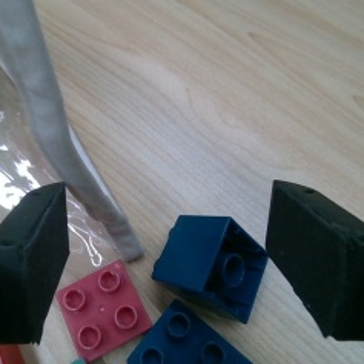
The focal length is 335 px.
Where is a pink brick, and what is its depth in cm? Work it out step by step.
Pixel: (103, 309)
Edge pixels: (84, 277), (119, 346)
Span in the image = √((119 − 84)² + (346 − 277)²) = 77 px
True span ≈ 3.1 cm
Distance = focal length × true span ÷ span in the image = 335 × 3.1 ÷ 77 = 13.5 cm
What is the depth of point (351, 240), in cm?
6.7
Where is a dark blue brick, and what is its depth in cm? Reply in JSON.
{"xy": [209, 265], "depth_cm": 12.1}
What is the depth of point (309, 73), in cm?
19.6
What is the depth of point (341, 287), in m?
0.069
